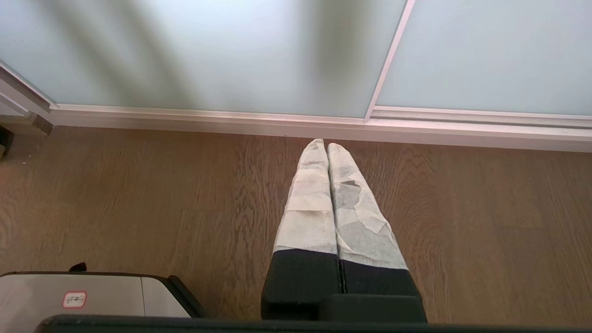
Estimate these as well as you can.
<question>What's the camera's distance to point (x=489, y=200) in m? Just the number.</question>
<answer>0.756</answer>
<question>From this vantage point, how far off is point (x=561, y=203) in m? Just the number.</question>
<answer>0.757</answer>
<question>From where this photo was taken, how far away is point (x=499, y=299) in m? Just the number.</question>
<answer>0.671</answer>
